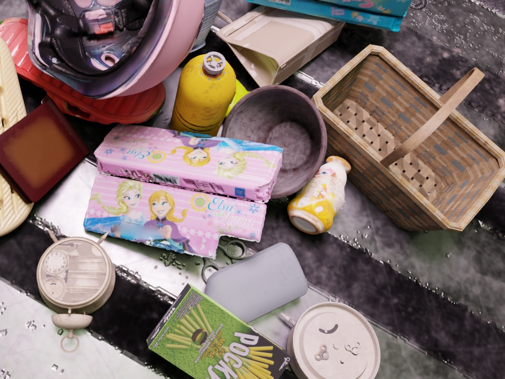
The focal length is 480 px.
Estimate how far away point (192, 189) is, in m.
0.617
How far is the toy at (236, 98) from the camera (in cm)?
69.7
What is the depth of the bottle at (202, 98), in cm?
61.5
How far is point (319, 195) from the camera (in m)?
0.618
